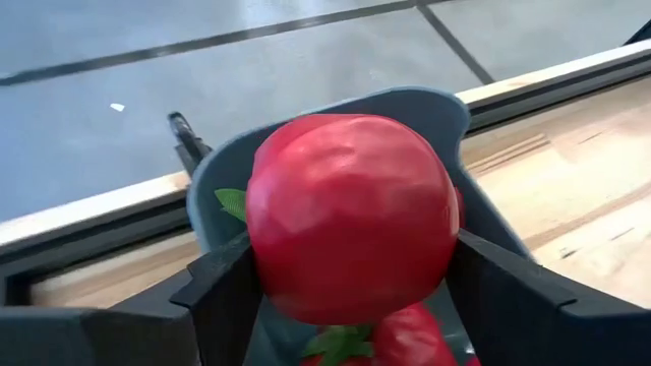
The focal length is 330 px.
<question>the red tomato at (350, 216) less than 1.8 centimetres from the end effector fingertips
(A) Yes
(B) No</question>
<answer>B</answer>
